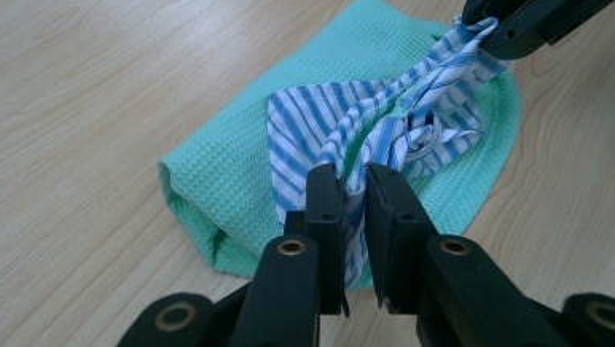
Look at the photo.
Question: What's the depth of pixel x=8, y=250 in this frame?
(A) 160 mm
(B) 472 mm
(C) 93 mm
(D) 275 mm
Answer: (A) 160 mm

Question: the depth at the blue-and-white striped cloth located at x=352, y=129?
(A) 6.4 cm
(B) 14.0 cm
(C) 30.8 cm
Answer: (B) 14.0 cm

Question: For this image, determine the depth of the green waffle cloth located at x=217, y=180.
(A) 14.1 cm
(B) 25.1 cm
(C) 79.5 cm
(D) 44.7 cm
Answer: (A) 14.1 cm

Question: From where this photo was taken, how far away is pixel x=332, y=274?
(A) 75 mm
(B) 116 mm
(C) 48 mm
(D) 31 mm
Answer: (A) 75 mm

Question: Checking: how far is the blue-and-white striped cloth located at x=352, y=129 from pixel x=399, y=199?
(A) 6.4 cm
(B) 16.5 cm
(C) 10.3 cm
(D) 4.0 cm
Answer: (A) 6.4 cm

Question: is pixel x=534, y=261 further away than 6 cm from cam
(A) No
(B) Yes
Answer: (B) Yes

